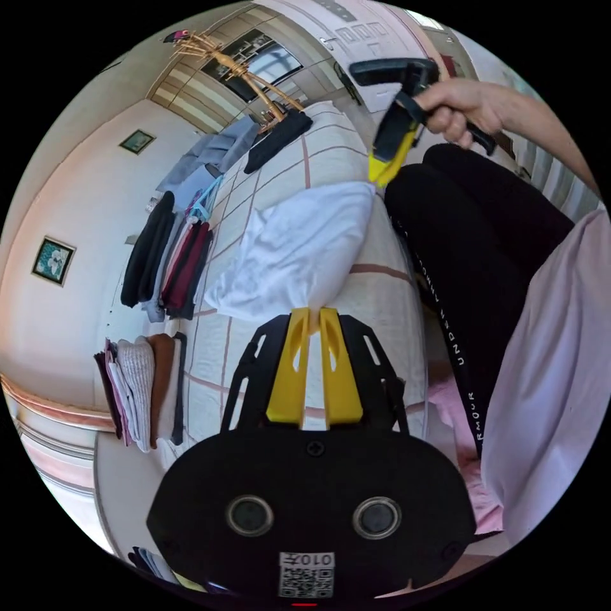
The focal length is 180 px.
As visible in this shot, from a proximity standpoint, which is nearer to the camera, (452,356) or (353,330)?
(353,330)

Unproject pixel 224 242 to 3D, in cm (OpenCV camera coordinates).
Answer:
(-27.1, -22.4, 51.3)

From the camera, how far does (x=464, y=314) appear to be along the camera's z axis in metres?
0.190

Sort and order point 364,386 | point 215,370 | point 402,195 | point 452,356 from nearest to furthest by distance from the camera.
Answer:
point 364,386
point 452,356
point 402,195
point 215,370

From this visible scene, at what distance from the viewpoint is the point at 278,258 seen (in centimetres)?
29.0

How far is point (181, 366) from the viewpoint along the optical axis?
0.486m

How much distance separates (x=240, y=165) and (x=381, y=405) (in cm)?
114.1

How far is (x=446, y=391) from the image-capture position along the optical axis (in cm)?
29.6

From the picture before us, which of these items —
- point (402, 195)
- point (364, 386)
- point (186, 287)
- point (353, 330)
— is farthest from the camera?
point (186, 287)

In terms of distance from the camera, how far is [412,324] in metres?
0.231

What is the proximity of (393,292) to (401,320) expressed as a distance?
42mm

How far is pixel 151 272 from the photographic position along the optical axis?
40.8 cm

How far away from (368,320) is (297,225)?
20.3 cm

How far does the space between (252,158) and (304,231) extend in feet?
2.078

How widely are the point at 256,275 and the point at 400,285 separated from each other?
23.7 centimetres

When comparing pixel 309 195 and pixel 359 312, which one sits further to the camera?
pixel 309 195

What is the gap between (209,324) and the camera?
0.437 m

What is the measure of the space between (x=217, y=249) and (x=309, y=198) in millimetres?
391

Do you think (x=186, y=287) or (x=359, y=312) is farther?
(x=186, y=287)

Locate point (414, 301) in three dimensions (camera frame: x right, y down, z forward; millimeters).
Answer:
(170, -16, 259)

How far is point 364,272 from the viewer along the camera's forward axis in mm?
236

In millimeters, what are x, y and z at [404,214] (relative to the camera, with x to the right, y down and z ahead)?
(182, -185, 283)

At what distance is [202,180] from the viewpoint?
4.762 feet
